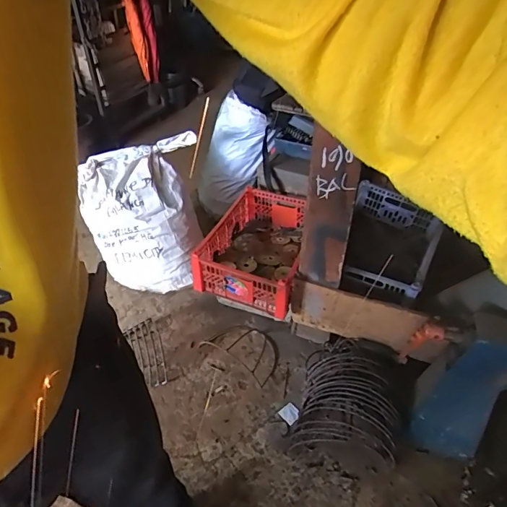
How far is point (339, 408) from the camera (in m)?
1.107
